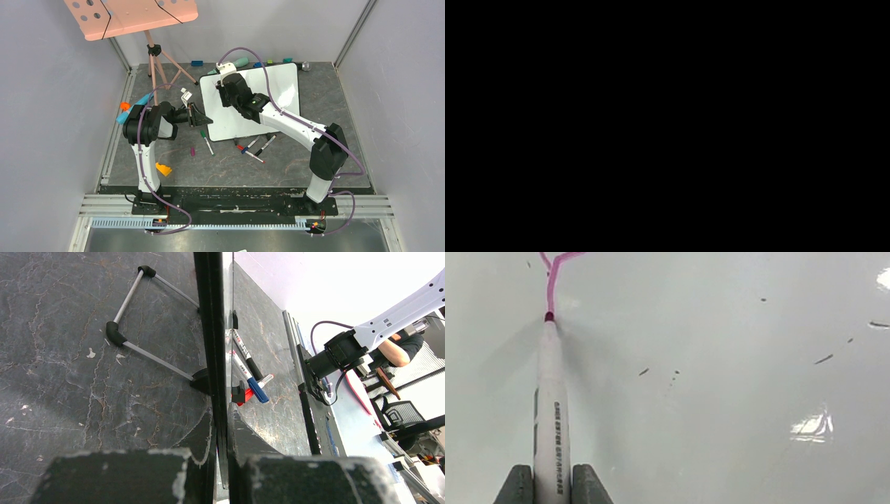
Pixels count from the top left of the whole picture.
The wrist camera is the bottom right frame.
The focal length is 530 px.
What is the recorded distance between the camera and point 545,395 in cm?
14.4

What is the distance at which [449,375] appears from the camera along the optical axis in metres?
0.195

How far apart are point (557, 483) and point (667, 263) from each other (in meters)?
0.081

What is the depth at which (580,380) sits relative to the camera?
0.622 ft

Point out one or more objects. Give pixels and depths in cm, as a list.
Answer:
- board [801, 305]: 17.0 cm
- white marker [550, 414]: 13.7 cm

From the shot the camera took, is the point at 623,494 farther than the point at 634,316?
Yes

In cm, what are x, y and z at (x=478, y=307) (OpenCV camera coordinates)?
(-6.7, -2.5, 18.0)

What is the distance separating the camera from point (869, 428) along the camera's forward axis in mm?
187

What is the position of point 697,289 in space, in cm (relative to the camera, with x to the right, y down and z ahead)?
(0.8, -2.7, 17.1)

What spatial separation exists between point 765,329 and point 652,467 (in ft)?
0.224

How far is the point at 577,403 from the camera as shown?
0.195m

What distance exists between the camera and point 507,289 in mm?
176

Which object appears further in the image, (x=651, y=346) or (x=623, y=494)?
(x=623, y=494)

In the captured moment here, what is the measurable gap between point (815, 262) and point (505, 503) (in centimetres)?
11.2

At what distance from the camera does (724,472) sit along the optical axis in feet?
0.662

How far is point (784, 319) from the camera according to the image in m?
0.173

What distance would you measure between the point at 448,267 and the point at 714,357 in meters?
0.096

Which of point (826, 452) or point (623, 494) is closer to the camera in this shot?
point (826, 452)
